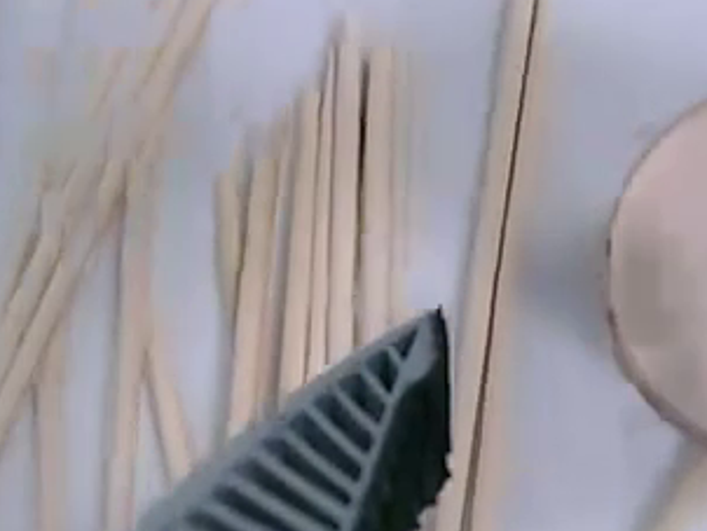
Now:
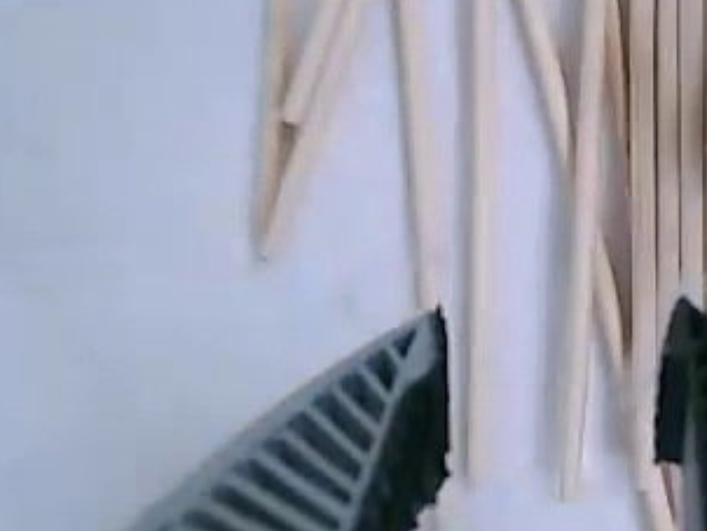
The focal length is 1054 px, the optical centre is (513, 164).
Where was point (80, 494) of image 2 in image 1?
out of view
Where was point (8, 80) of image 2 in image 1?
out of view
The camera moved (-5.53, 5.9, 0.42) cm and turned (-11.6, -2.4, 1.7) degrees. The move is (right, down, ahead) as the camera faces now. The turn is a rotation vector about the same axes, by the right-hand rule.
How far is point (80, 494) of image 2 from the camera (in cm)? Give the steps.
In image 1: out of view, so can't triangulate
Estimated depth ≈ 30.8 cm
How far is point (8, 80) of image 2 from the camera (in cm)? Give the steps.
In image 1: out of view, so can't triangulate
Estimated depth ≈ 28.8 cm
